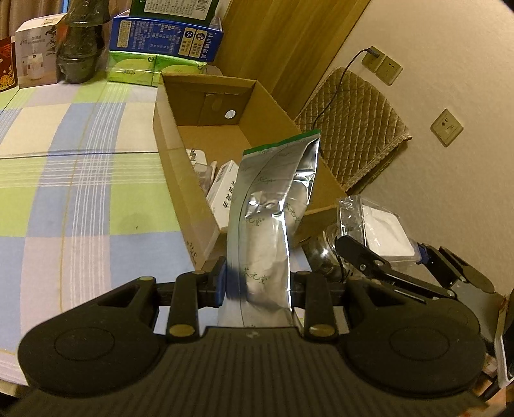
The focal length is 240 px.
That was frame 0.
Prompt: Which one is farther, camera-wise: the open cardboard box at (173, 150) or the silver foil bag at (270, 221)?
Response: open cardboard box

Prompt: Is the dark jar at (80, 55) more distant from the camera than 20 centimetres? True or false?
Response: true

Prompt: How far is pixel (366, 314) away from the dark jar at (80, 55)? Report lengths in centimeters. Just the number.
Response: 67.0

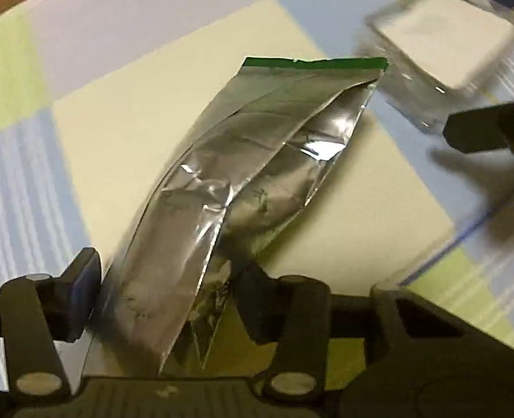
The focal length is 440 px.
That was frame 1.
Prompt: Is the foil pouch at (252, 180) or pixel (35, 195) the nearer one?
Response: foil pouch at (252, 180)

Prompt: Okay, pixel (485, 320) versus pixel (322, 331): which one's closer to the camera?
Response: pixel (322, 331)

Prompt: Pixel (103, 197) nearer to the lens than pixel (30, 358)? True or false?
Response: false

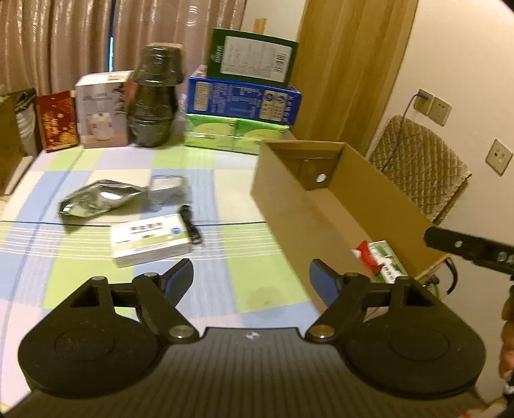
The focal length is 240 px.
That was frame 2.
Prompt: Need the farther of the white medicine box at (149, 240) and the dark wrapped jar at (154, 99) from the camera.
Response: dark wrapped jar

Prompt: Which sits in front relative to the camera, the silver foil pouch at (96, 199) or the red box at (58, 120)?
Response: silver foil pouch

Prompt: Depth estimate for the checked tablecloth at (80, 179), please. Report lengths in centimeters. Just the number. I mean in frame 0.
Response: 32.7

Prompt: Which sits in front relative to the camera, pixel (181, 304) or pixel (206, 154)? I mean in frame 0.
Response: pixel (181, 304)

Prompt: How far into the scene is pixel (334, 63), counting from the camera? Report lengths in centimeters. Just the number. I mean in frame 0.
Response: 85.1

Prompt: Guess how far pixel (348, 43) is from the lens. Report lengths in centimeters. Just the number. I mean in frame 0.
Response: 76.3

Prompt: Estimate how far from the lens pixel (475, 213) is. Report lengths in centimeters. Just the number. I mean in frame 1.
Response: 18.5

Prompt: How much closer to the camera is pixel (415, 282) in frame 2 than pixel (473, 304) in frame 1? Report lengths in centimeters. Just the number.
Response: 9.0

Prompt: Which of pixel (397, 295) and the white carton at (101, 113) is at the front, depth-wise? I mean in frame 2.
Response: pixel (397, 295)

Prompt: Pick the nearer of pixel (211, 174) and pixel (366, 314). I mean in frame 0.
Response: pixel (366, 314)

